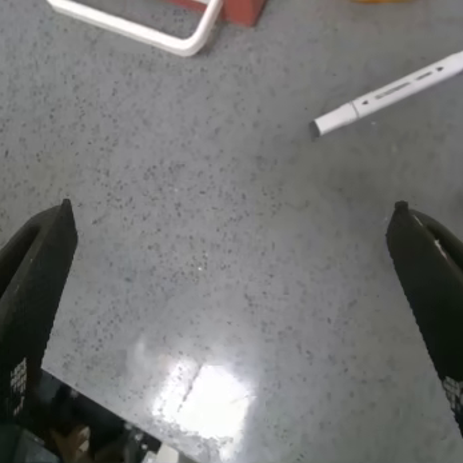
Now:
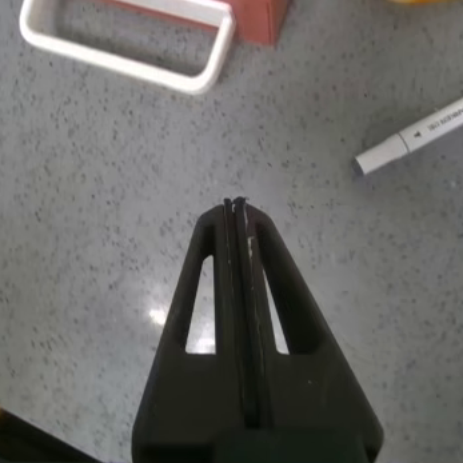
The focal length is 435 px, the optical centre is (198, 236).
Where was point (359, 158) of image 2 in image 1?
[317, 120]
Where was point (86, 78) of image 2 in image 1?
[95, 44]
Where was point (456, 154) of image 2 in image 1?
[398, 124]
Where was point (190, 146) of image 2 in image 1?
[177, 105]
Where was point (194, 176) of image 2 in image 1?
[178, 130]
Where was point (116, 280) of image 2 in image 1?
[101, 216]
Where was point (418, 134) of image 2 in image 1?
[366, 102]
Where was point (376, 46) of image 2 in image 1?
[337, 34]
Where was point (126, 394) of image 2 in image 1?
[98, 320]
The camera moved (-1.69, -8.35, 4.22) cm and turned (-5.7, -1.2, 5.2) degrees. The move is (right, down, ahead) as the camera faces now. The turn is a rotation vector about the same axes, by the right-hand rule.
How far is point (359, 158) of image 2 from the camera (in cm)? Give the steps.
Match in image 1: (317, 120)
Lens distortion: small
Without the rotation = (317, 120) rotated by (5.7, 1.2, -5.2) degrees = (318, 60)
Parallax in y = 60 - 158 = -98 px
Pixels from centre = 60 - 236 = -176 px
Depth = (focal length × move down - pixels from centre × move ahead) / parallax = (435 × (-8.35) - (-176) × 4.22) / (-98) = (-3632.25 - (-742.72)) / (-98) = -2889.53 / (-98) = 29.5 cm
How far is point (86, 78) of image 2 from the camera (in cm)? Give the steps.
Match in image 1: (95, 44)
Lens distortion: small
Without the rotation = (95, 44) rotated by (5.7, 1.2, -5.2) degrees = (80, 1)
Parallax in y = 1 - 78 = -77 px
Pixels from centre = 1 - 236 = -235 px
Depth = (focal length × move down - pixels from centre × move ahead) / parallax = (435 × (-8.35) - (-235) × 4.22) / (-77) = (-3632.25 - (-991.7)) / (-77) = -2640.55 / (-77) = 34.3 cm
